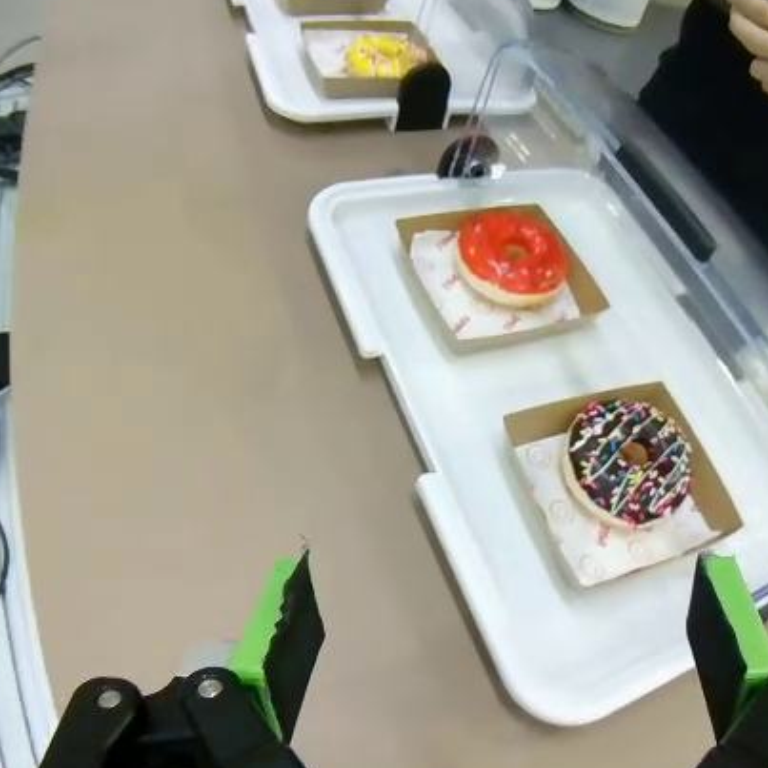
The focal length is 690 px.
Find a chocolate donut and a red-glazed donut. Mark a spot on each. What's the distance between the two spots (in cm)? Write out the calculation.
Chocolate donut: pixel (629, 452), depth ≈ 47.7 cm
Red-glazed donut: pixel (511, 256), depth ≈ 56.2 cm
Gap across the image ≈ 17.3 cm
Depth gap = 56.2 - 47.7 = 8.5 cm
Total distance = √(gap across the image² + depth gap²) = √(17.3² + 8.5²) = 19.3 cm
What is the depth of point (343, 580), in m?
0.405
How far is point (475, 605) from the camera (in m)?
0.393
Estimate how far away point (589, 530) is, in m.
0.450
